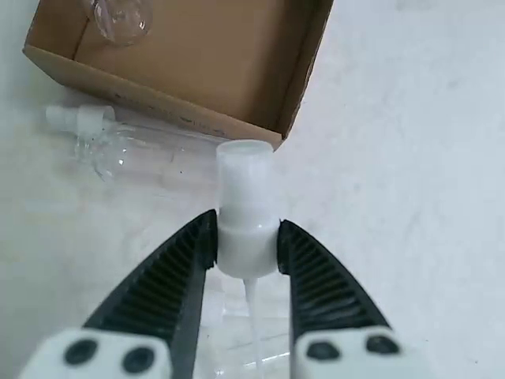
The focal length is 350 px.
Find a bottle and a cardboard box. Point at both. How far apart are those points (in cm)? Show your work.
Bottle: at (162, 162), depth ≈ 26.0 cm
Cardboard box: at (222, 67), depth ≈ 28.3 cm
Offset in the image plane ≈ 8.7 cm
Depth offset = 28.3 − 26.0 = 2.3 cm
Distance = √(offset in the image plane² + depth offset²) = √(8.7² + 2.3²) = 9.0 cm
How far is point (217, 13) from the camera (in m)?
0.294
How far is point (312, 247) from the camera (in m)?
0.122
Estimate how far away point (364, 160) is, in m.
0.299
